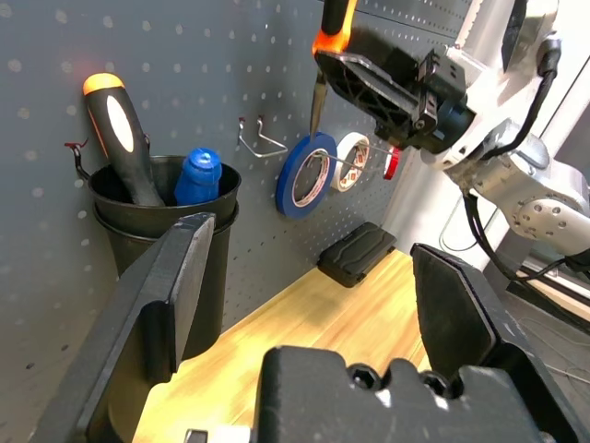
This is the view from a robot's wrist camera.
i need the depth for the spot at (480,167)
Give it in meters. 0.314 m
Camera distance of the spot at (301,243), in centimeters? 55.2 cm
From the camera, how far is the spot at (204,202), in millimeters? 201 mm
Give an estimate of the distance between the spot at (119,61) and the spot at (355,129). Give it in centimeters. 38.2 cm
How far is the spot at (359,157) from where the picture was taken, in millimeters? 569 mm
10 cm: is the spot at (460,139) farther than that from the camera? yes
